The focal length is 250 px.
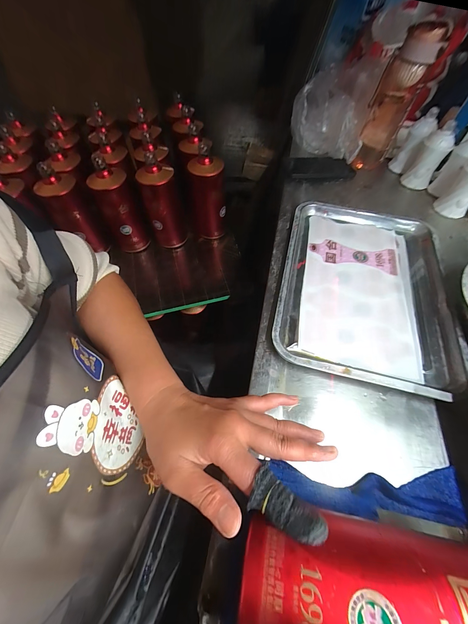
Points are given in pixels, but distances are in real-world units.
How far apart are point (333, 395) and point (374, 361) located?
0.079 metres

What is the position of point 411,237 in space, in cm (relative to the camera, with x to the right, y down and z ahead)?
(33.3, -13.9, 46.3)

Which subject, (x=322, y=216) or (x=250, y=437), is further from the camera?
(x=322, y=216)

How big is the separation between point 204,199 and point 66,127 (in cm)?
47.4

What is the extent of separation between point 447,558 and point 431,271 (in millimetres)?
401

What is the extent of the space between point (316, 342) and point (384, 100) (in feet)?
1.795

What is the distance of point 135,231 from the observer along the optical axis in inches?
24.03

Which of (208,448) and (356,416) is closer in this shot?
(208,448)

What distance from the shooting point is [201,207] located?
2.008 feet

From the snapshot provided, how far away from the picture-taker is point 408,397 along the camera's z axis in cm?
31.4

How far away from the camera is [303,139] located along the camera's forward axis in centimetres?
61.9

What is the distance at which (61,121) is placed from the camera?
2.271 ft

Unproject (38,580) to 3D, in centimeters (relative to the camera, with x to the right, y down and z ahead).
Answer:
(-11.1, 15.2, 14.0)

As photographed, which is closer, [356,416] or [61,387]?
[61,387]

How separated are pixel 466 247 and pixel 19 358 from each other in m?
0.675

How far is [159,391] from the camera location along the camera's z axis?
24.2 centimetres

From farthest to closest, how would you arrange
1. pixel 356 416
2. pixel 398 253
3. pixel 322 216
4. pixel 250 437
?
pixel 322 216, pixel 398 253, pixel 356 416, pixel 250 437

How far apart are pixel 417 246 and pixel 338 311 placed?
0.718 feet

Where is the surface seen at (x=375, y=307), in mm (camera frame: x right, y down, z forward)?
(221, -7, 385)

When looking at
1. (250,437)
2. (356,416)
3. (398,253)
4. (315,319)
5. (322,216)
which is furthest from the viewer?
(322,216)

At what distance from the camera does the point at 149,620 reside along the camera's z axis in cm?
25.5

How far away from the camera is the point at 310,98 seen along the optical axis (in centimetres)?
60.4

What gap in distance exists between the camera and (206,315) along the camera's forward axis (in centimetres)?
60.4
